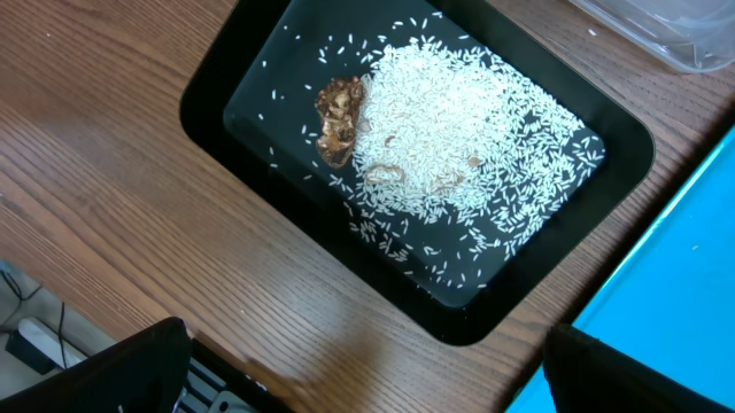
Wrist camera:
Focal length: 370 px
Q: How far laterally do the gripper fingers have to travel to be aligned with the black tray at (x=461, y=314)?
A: right 71 mm
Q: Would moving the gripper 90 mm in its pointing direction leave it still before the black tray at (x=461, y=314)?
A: yes
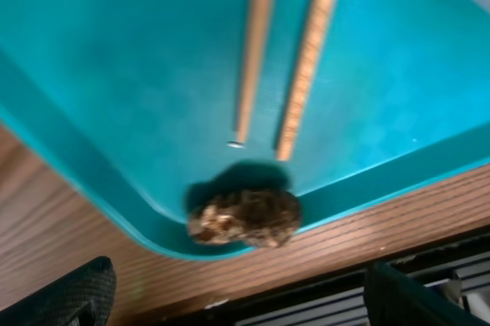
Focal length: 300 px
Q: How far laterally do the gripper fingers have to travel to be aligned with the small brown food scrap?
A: right 6 mm
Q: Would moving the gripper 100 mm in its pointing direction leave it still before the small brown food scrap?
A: no
